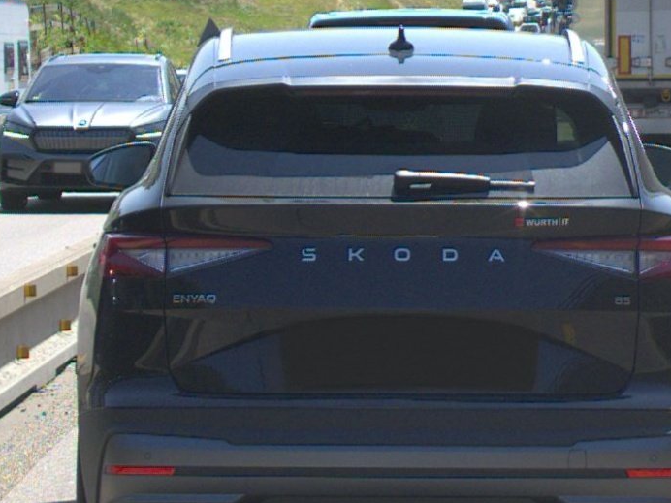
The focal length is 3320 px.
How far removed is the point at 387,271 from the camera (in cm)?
844

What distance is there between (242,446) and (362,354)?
1.25 feet

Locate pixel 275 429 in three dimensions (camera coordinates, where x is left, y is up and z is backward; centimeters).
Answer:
(15, -44, -837)

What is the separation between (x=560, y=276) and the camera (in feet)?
27.6

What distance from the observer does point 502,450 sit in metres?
8.43

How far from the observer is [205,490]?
8.46 meters

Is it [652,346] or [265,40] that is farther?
[265,40]

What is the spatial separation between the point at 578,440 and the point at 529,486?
0.18 metres

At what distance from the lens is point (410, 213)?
8.46m

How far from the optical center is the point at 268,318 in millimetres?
8439

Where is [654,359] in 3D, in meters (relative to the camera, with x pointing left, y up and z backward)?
(-0.81, -0.27, -8.47)

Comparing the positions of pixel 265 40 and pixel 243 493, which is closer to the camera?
pixel 243 493

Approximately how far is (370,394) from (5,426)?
5168mm

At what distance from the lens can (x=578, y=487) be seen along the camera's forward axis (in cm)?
841

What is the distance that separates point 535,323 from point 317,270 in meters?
0.57

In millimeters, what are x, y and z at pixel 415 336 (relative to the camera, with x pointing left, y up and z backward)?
(-205, -216, -8480)

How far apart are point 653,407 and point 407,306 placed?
0.68 m

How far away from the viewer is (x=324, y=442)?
8383mm

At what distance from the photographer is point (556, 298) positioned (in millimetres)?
8437

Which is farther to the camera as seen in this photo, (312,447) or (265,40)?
(265,40)

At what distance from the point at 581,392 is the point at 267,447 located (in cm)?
81
